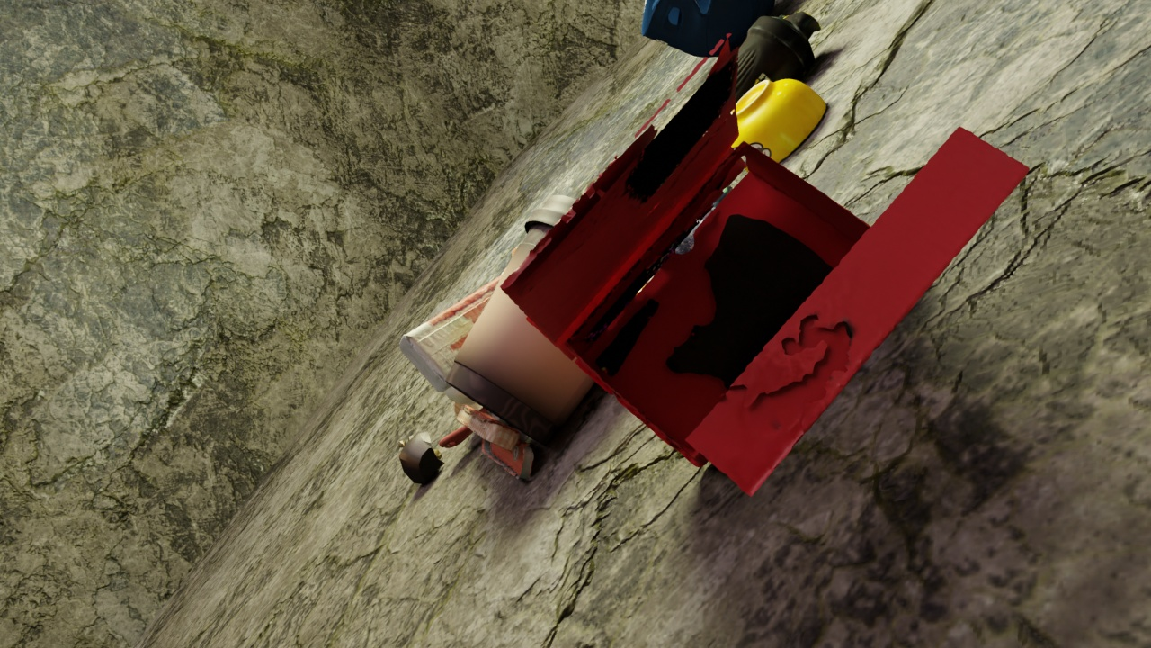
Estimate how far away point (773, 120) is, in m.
0.93
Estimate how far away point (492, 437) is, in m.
0.90
